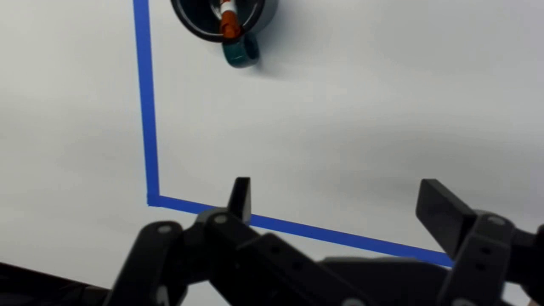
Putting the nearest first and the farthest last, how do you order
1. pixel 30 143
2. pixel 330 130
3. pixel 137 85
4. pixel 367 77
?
1. pixel 367 77
2. pixel 330 130
3. pixel 137 85
4. pixel 30 143

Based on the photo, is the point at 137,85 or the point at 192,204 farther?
the point at 192,204

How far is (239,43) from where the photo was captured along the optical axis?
0.340 metres

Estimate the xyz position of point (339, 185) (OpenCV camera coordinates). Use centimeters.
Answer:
(9.8, 4.7, 46.5)

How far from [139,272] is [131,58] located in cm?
44.0

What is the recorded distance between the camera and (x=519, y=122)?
0.382m

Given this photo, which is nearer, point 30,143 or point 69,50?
point 69,50

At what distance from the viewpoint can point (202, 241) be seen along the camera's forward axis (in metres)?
0.112

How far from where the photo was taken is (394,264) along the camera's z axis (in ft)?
0.311

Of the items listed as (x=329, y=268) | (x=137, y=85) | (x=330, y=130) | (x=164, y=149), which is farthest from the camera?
(x=164, y=149)

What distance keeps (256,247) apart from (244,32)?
278 mm

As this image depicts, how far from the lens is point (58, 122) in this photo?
1.730ft

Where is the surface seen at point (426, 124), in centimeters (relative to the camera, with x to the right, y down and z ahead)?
(19.9, -3.8, 40.5)

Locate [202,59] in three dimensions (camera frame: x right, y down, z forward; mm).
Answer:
(-100, -132, 434)

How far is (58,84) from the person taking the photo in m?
0.498

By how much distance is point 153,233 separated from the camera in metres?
0.105

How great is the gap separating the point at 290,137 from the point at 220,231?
35.0 cm

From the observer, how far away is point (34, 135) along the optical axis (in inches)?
21.64

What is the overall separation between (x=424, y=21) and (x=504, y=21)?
8.2 cm

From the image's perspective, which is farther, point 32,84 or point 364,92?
point 32,84

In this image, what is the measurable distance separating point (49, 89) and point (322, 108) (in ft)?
1.440

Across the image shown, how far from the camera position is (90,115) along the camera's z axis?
509mm

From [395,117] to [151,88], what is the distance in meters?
0.352
